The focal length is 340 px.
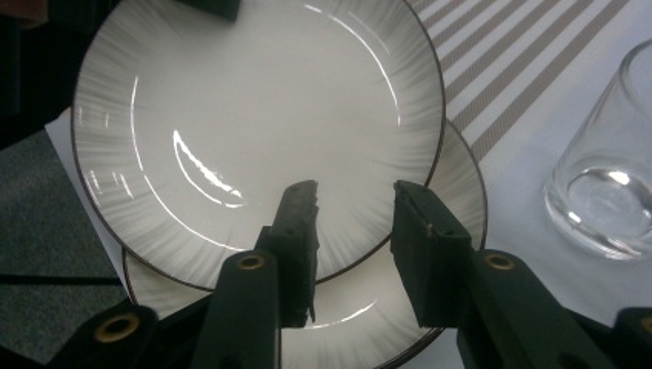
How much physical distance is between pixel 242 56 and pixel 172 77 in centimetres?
4.2

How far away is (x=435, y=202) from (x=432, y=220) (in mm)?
12

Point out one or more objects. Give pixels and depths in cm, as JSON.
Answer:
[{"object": "top plate", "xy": [254, 116], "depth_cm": 19.2}]

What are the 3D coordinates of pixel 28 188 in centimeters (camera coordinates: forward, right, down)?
(113.8, -102.2, 1.0)

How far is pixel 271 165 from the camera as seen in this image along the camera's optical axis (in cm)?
18.4

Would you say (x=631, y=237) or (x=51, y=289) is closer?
(x=631, y=237)

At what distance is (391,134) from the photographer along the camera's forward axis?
176 mm

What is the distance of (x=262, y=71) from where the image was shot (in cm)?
19.6

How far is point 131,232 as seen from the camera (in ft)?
0.543

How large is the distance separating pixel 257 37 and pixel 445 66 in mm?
157

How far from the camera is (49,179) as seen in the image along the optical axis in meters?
1.151

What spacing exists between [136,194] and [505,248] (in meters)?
0.201

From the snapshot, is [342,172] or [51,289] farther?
[51,289]

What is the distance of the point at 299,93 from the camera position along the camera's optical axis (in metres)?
0.193

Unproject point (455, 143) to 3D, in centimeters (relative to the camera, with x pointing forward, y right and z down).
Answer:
(17.6, 6.8, -2.2)

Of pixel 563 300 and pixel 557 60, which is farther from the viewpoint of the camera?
pixel 557 60

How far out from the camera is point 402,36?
17.5 cm

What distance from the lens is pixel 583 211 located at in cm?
17.4
